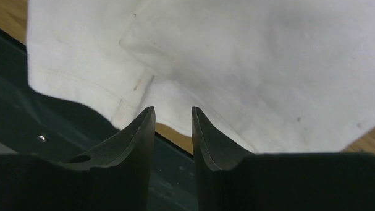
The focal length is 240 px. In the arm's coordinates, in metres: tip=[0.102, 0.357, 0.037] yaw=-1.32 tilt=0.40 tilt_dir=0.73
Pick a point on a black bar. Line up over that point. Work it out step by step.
Black bar: at (37, 111)
Where the gripper would land: (180, 90)
Error right in the picture ≈ -0.131 m
Error up in the picture ≈ -0.037 m
Picture right, in the arm's axes = (cos(yaw), sin(yaw)) = (cos(-1.32), sin(-1.32)) = (0.248, -0.969)
Picture up, in the arm's axes = (-sin(yaw), cos(yaw)) = (0.969, 0.248)
Move = error right × picture right + error up × picture up = -0.131 × (0.248, -0.969) + (-0.037) × (0.969, 0.248) = (-0.068, 0.118) m
Goal = tip + move = (0.102, 0.357) + (-0.068, 0.118) = (0.034, 0.475) m
Distance to move = √((-0.068)² + 0.118²) = 0.136 m
Lined up to begin with (within 0.02 m)? 0.136 ≥ 0.02, so no
